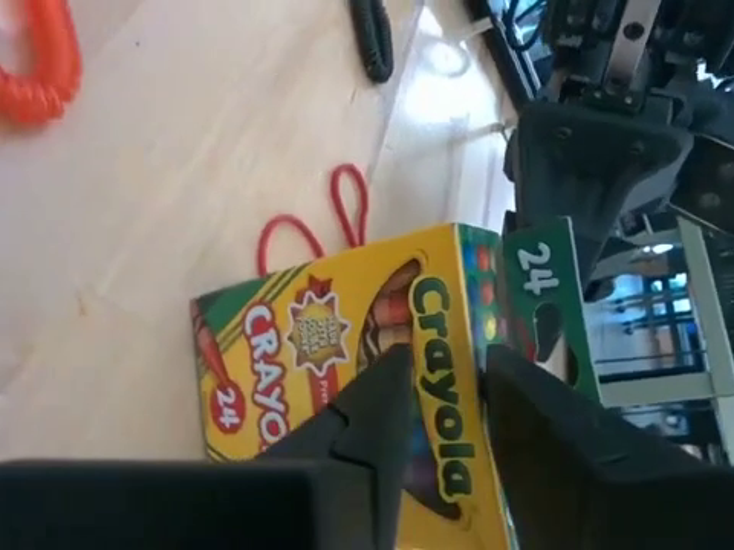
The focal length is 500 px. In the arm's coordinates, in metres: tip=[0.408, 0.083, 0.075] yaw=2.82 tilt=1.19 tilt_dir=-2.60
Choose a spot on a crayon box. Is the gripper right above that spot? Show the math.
Crayon box: at (292, 329)
Spot straight below the gripper: (322, 382)
Offset right in the image ≈ -0.006 m
Offset up in the image ≈ 0.014 m
Image right, in the arm's axes = (cos(yaw), sin(yaw)) = (cos(2.82), sin(2.82)) = (-0.949, 0.316)
Image up, in the arm's axes = (-sin(yaw), cos(yaw)) = (-0.316, -0.949)
Move = offset right * image right + offset up * image up = -0.006 * (-0.949, 0.316) + 0.014 * (-0.316, -0.949) = (0.001, -0.015) m
Target = tip + move = (0.408, 0.083) + (0.001, -0.015) = (0.409, 0.068) m
Length of the move = sqrt(0.001^2 + (-0.015)^2) = 0.015 m
Lined up (within 0.02 m)? 0.015 < 0.02, so yes
